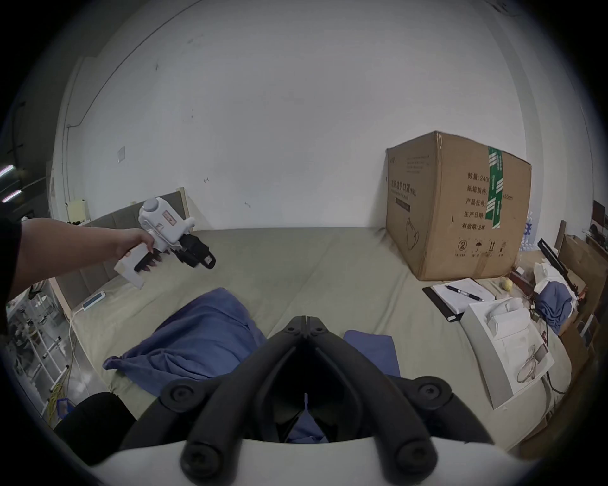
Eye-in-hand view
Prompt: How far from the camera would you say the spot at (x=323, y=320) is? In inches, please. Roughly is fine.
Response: About 17in

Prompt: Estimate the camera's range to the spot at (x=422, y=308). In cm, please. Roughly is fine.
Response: About 42cm

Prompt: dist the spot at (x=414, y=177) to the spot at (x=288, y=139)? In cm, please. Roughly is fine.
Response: About 77cm

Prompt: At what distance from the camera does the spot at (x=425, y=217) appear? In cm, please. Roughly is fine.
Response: About 51cm

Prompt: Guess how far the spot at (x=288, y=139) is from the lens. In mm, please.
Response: About 990mm

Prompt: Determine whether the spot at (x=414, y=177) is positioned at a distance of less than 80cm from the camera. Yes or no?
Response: Yes

